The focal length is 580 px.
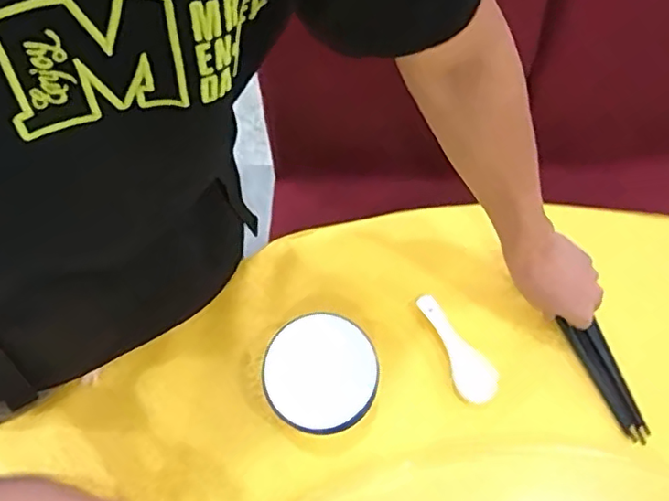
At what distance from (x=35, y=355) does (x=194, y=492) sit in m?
0.222

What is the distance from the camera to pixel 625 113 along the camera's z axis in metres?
1.051

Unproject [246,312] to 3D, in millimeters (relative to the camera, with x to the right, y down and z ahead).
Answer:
(-103, 73, 697)

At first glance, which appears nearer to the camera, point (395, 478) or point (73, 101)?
point (73, 101)

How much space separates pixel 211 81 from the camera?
26.2cm

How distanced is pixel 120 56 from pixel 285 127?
0.869 meters

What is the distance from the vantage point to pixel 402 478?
63.1cm

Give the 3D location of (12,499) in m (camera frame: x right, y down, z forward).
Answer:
(-0.236, 0.183, 0.444)

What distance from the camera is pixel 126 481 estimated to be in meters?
0.633

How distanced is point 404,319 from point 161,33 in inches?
20.19

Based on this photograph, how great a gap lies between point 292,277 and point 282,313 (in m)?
0.045

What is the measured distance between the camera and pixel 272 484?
2.070 ft

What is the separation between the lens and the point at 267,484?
631 mm

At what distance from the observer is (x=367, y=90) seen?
943mm

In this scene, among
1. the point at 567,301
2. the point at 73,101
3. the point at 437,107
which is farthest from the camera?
the point at 567,301

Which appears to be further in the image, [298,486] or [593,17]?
[593,17]

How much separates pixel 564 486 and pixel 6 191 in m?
0.590

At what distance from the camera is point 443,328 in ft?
2.180

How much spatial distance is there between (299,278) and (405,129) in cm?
35.6

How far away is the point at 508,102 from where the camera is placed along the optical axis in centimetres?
42.3

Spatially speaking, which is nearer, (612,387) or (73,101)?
(73,101)

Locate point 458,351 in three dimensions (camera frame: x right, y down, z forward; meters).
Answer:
(0.141, 0.115, 0.651)

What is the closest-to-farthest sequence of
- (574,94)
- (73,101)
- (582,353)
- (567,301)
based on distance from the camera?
(73,101) → (567,301) → (582,353) → (574,94)
